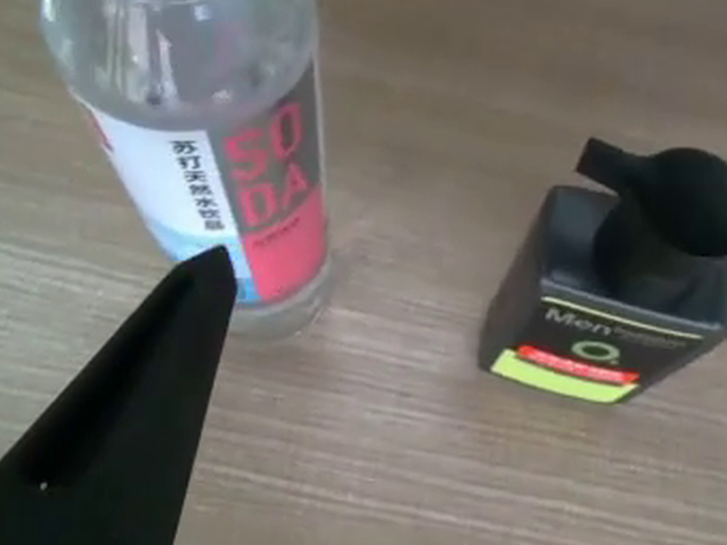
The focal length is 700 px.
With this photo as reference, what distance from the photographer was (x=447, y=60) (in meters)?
0.355

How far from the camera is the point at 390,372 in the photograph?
29.1cm

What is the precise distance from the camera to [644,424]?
0.284 meters

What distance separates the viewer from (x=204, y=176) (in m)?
0.178

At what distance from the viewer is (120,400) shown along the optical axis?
91mm

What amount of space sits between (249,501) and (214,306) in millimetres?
171

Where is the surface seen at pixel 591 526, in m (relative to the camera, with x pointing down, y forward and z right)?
(0.101, 0.266, 0.091)

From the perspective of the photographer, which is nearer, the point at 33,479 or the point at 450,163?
the point at 33,479

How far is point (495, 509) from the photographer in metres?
0.268

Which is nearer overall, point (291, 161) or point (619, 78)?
point (291, 161)

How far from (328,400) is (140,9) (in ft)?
0.576

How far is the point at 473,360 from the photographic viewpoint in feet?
0.968

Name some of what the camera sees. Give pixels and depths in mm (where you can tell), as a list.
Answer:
- black pump bottle (610, 293): 208 mm
- clear soda bottle (206, 133)

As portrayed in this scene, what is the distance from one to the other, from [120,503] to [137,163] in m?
0.111

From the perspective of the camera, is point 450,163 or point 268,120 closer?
point 268,120

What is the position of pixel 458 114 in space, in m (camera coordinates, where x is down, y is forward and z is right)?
(-0.078, 0.343, 0.047)

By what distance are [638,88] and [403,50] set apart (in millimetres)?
124

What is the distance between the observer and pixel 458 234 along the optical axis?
0.318 metres
